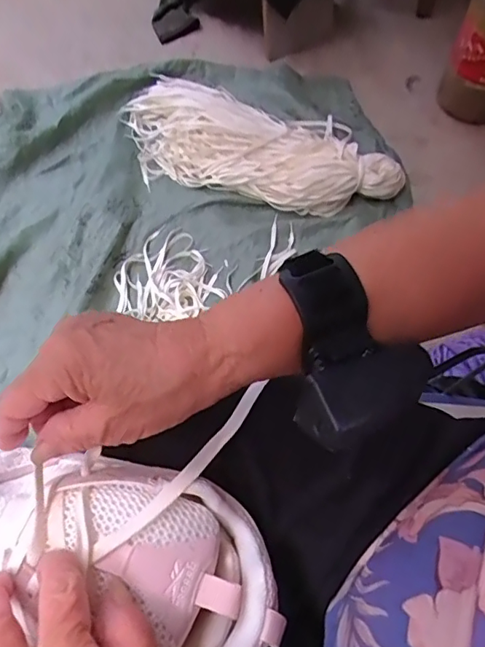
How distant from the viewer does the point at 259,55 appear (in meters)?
1.18

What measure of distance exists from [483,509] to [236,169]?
0.81 metres

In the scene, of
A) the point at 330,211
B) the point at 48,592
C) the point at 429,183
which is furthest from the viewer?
the point at 429,183

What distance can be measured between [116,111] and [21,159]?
21.2 cm

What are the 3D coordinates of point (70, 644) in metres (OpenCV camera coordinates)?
(-0.069, 0.129, 0.208)

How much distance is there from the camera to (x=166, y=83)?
42.67 inches

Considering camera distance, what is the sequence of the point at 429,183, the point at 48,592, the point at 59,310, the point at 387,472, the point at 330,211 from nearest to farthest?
the point at 48,592
the point at 387,472
the point at 59,310
the point at 330,211
the point at 429,183

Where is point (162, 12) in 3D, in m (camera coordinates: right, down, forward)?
(-0.185, -0.721, 1.198)

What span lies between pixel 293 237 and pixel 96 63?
65.3 cm

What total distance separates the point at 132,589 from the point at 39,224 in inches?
32.01

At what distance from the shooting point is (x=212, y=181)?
3.239 ft

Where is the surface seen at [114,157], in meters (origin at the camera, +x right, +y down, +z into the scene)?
(-0.246, -0.319, 0.993)

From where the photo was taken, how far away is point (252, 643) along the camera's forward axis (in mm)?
267

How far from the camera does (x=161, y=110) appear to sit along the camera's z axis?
1.04 m

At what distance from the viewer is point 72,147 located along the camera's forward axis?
1.02 m

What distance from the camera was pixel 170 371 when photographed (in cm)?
23.9

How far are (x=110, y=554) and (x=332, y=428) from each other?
133 millimetres

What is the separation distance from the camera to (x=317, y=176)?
947mm

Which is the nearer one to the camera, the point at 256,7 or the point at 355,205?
the point at 355,205

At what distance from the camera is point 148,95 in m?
1.06

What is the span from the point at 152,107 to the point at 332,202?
41.9 centimetres

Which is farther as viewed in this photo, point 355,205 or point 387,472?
point 355,205

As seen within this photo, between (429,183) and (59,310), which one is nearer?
(59,310)
